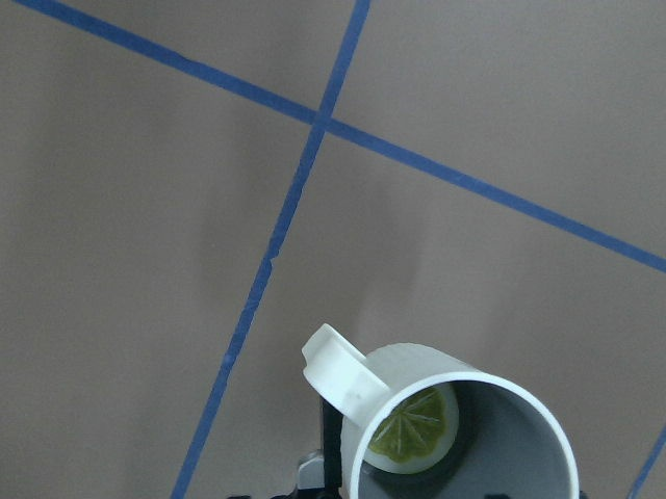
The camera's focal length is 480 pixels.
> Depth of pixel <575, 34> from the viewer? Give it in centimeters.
approximately 34.6 centimeters
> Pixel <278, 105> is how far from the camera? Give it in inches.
approximately 12.9 inches
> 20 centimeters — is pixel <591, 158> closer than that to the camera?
no
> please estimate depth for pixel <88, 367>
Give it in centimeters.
approximately 34.8 centimeters
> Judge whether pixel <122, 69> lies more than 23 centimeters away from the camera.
yes
